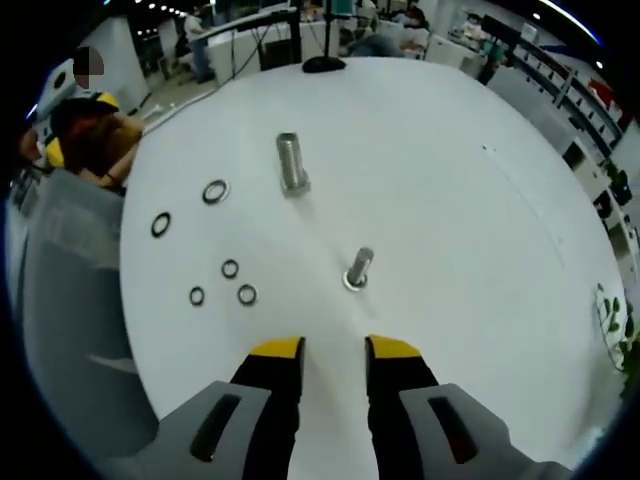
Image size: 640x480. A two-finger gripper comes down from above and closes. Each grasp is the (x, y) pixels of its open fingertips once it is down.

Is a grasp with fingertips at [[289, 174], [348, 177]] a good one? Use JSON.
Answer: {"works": false, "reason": "finger_hits_object"}

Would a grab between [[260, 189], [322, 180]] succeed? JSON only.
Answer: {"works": false, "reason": "misses"}

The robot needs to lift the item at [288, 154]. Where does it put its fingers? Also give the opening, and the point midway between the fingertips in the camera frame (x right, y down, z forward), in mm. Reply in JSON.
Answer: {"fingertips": [[273, 162], [309, 165]], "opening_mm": 34, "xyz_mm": [-33, -74, 183]}

